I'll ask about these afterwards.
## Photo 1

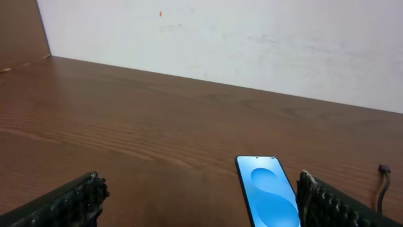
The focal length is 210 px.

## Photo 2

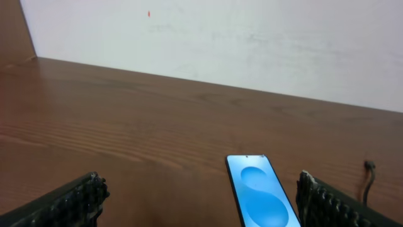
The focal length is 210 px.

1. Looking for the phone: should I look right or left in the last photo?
right
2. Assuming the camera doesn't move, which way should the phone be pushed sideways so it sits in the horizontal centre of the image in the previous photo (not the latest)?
left
